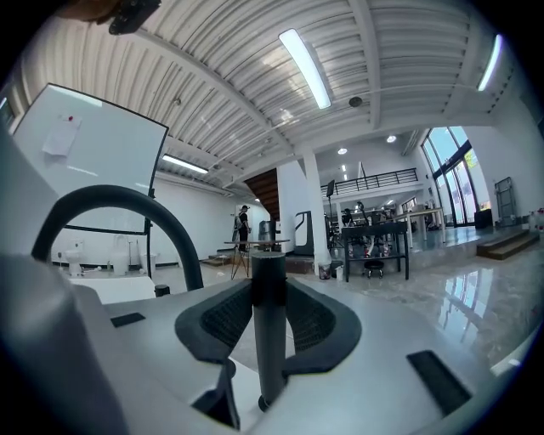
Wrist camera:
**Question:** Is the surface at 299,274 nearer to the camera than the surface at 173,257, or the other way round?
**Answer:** The surface at 299,274

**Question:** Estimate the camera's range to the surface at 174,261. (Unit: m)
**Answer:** 3.22 metres

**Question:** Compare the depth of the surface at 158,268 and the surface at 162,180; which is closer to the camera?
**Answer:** The surface at 158,268

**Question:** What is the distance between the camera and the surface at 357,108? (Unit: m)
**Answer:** 1.67 metres

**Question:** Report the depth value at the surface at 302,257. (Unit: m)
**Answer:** 2.64 metres

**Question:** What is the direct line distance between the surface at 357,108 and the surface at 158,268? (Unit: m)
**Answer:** 5.84 metres

